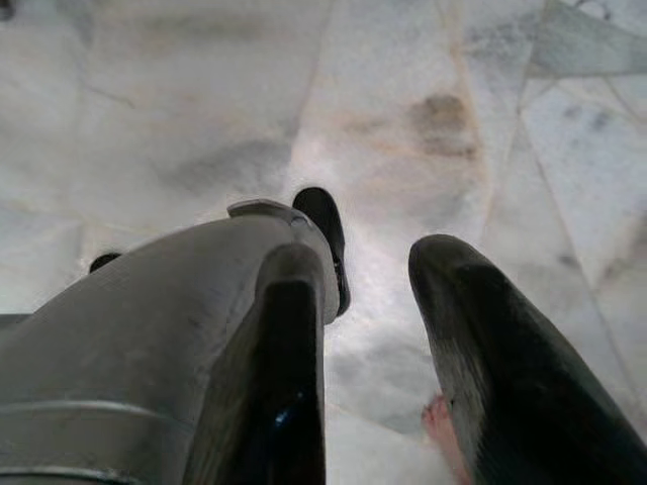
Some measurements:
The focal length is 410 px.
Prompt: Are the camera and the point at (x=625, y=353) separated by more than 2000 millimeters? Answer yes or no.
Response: No.

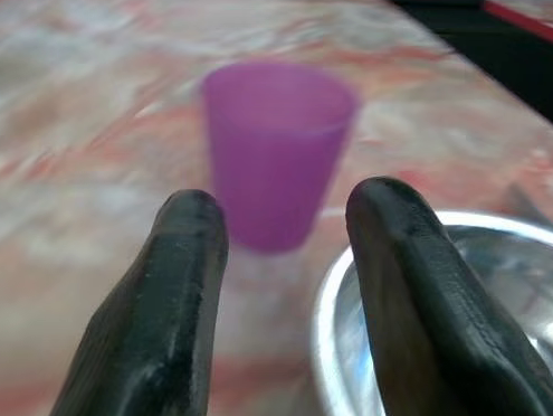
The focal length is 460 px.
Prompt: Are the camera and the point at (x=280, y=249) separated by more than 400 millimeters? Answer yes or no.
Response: No.

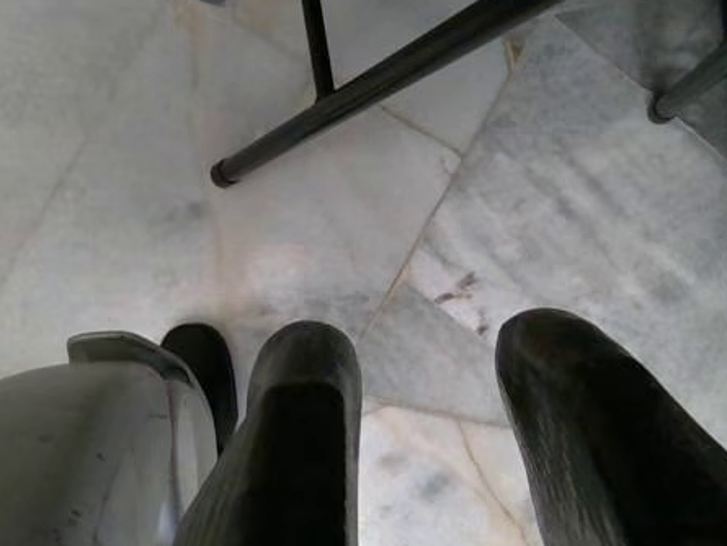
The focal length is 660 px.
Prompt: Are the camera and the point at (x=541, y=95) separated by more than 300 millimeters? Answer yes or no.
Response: Yes.

